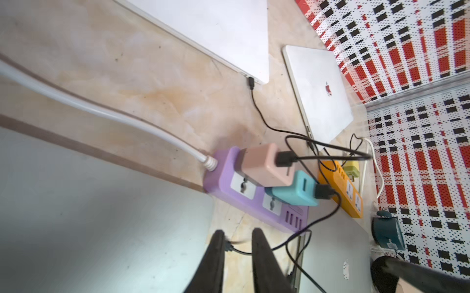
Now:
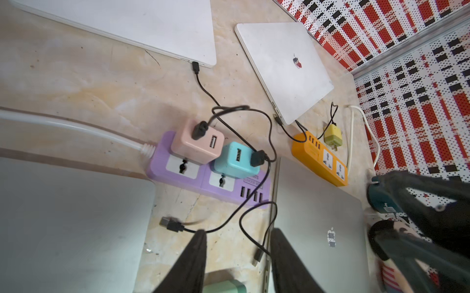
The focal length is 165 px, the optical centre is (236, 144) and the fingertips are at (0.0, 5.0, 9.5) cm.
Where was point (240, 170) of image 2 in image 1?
[303, 199]
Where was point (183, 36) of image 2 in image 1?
[245, 51]
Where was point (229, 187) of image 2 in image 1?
[277, 211]
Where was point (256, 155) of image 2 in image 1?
[320, 188]
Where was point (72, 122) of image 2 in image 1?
[148, 125]
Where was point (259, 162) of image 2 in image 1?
[324, 196]
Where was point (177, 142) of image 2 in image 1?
[251, 163]
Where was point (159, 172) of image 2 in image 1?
[225, 189]
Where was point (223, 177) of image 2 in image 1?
[273, 200]
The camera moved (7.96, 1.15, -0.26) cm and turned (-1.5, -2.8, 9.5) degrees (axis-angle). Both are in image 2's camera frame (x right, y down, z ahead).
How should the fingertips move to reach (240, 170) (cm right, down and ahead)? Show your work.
Same point in image 1: (303, 199)
Lens distortion: small
Corrected for the turn = (303, 199) rotated by (1.5, 2.8, -9.5) degrees = (320, 183)
Parallax in x = 320 − 240 = 80 px
Pixels from centre = 320 − 236 = 84 px
Depth = (focal length × move right − pixels from centre × move ahead) / parallax = (165 × 7.96 − 84 × (-0.26)) / 80 = (1313.4 − (-21.84)) / 80 = 1335.24 / 80 = 16.7 cm
Right of the camera ≈ 0.4 cm
Down from the camera ≈ 2.4 cm
From the fingertips = (right, down, depth) − fingertips = (0.4, 2.4, 16.7) − (0.0, 5.0, 9.5) = (0.4, -2.6, 7.2) cm
Would closing now pinch that exact spot? no
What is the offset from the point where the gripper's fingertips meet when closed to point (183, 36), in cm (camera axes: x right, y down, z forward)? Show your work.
Same point in image 1: (245, 51)
Lens distortion: small
Corrected for the turn = (245, 51) rotated by (1.5, 2.8, -9.5) degrees = (237, 44)
Parallax in x = 237 − 183 = 54 px
Pixels from centre = 237 − 236 = 1 px
Depth = (focal length × move right − pixels from centre × move ahead) / parallax = (165 × 7.96 − 1 × (-0.26)) / 54 = (1313.4 − (-0.26)) / 54 = 1313.66 / 54 = 24.3 cm
Right of the camera ≈ -7.8 cm
Down from the camera ≈ -14.9 cm
From the fingertips = (right, down, depth) − fingertips = (-7.8, -14.9, 24.3) − (0.0, 5.0, 9.5) = (-7.8, -19.9, 14.8) cm
Would closing now pinch that exact spot? no
